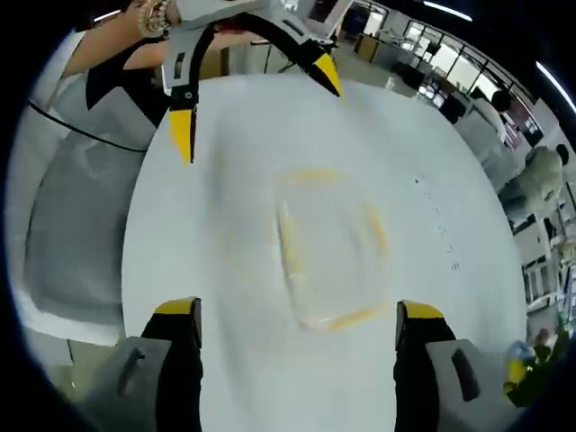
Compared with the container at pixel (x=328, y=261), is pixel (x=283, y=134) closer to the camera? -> No.
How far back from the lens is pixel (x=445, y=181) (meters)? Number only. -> 0.405
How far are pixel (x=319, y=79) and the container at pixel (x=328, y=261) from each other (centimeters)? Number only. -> 22.9
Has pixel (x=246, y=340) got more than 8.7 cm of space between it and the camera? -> Yes.
